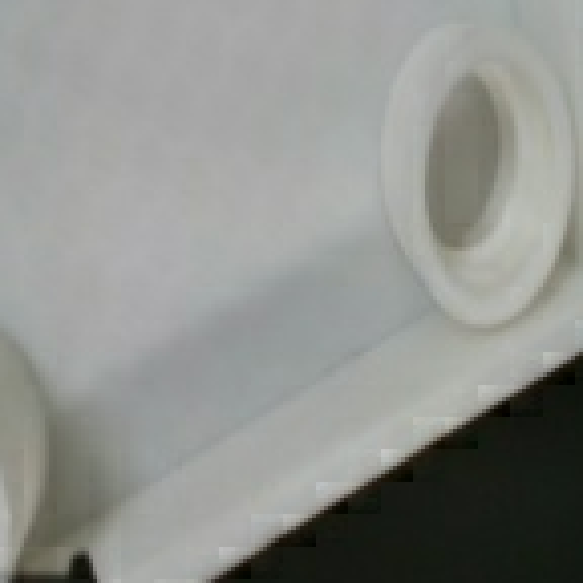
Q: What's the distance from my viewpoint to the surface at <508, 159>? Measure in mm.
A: 137 mm.
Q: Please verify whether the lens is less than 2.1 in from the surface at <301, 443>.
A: No.
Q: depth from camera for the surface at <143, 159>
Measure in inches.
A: 5.4 in.
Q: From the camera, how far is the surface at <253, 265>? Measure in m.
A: 0.142 m.
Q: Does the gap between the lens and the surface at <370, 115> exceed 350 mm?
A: No.
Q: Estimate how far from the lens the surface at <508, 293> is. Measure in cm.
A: 12.1 cm.
